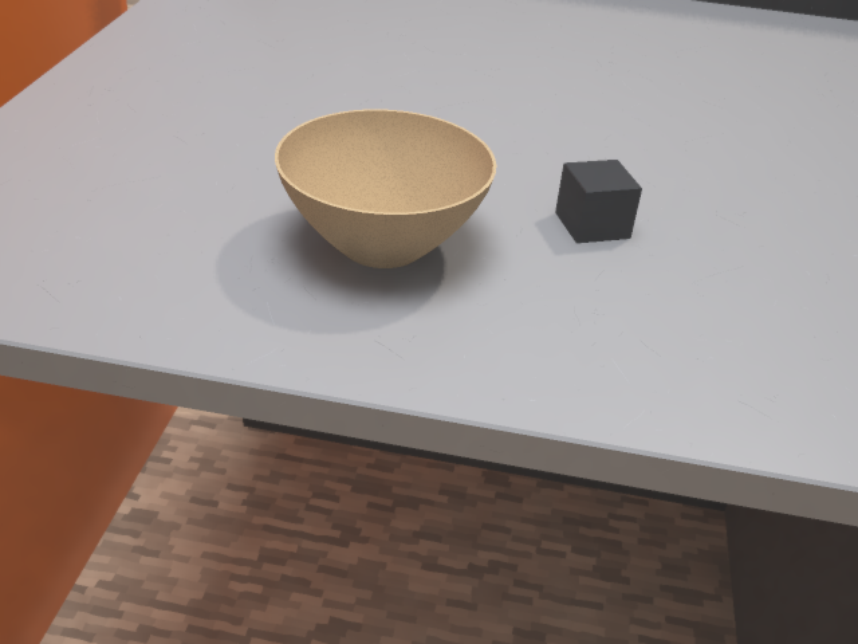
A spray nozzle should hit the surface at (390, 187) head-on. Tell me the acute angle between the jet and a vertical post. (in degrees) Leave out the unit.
51
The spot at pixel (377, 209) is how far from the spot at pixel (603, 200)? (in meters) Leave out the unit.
0.17
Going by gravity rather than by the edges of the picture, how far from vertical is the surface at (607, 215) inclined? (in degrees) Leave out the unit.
0
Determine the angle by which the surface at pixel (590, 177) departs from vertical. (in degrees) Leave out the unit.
90
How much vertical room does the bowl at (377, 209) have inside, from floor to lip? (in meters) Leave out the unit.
0.07
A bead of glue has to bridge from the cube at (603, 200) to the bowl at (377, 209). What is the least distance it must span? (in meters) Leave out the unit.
0.07
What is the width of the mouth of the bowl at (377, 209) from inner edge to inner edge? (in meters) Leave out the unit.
0.14
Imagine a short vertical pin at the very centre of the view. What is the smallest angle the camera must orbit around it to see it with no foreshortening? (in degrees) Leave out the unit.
37
